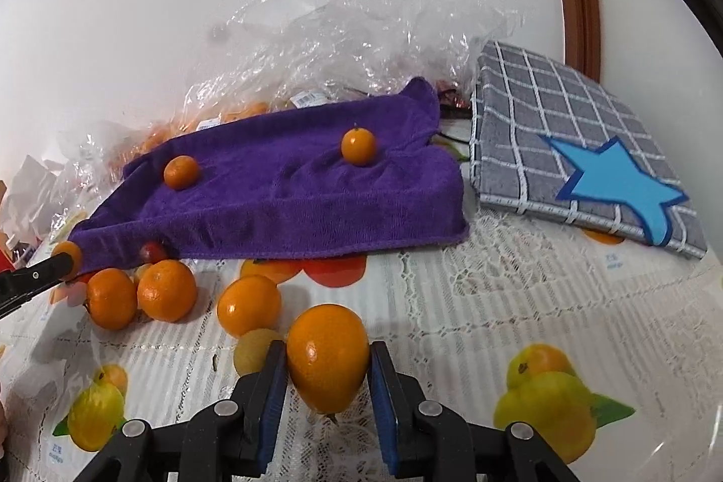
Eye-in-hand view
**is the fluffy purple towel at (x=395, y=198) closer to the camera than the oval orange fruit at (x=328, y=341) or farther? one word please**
farther

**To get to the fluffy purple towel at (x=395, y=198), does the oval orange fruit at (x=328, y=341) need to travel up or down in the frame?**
up

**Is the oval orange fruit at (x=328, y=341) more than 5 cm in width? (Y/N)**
N

